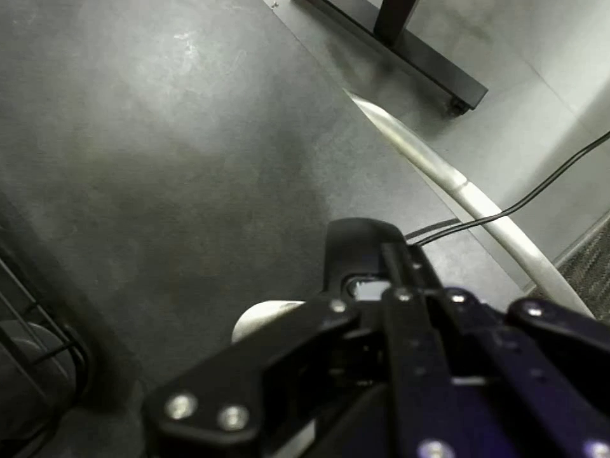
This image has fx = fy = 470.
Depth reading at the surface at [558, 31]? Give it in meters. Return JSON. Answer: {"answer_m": 1.27}
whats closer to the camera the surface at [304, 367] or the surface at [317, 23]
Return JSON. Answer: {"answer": "surface at [304, 367]"}
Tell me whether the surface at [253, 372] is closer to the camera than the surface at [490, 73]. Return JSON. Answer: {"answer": true}
